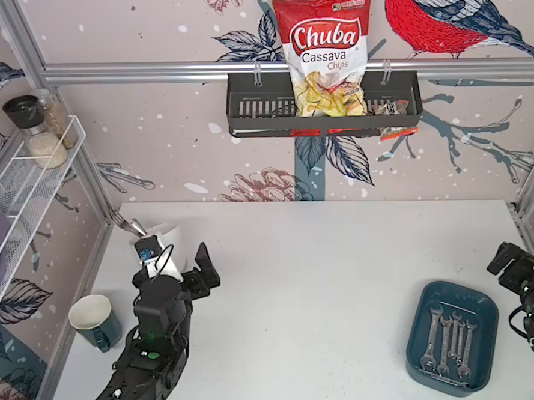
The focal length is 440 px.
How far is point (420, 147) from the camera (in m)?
1.162
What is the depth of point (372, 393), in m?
0.895
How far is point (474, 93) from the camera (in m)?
1.044
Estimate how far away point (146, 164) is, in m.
1.181
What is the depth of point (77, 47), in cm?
92.0
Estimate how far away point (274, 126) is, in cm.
92.4
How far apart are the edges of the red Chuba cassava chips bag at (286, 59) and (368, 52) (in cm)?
16.0
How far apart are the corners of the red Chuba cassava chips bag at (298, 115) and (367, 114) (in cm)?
14.1
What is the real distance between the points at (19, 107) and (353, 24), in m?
0.639
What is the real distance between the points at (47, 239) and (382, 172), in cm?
86.5
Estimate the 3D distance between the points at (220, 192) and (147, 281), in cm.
63.9
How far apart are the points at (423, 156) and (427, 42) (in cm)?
31.8
